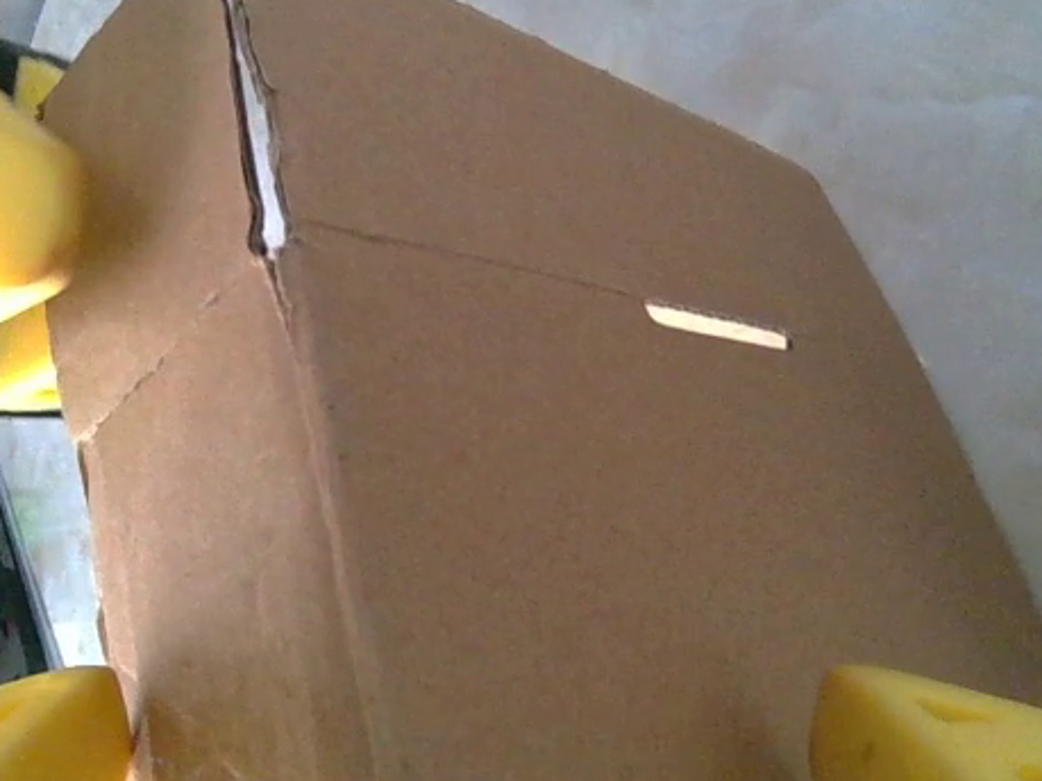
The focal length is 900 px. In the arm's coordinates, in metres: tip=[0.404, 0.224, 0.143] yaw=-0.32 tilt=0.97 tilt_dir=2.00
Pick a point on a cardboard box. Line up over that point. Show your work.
Cardboard box: pixel (507, 491)
Going straight down, the gripper lands at: (471, 712)
Error right in the image: about 0.006 m
Error up in the image: about 0.023 m
Image right, in the arm's axes = (cos(yaw), sin(yaw)) = (cos(-0.32), sin(-0.32)) = (0.949, -0.315)
Image up, in the arm's axes = (-sin(yaw), cos(yaw)) = (0.315, 0.949)
Move = error right * image right + error up * image up = 0.006 * (0.949, -0.315) + 0.023 * (0.315, 0.949) = (0.013, 0.020) m
Target = tip + move = (0.404, 0.224) + (0.013, 0.020) = (0.417, 0.244) m
Length of the move = sqrt(0.013^2 + 0.020^2) = 0.024 m
Lined up already (within 0.02 m)? 0.024 >= 0.02, so no
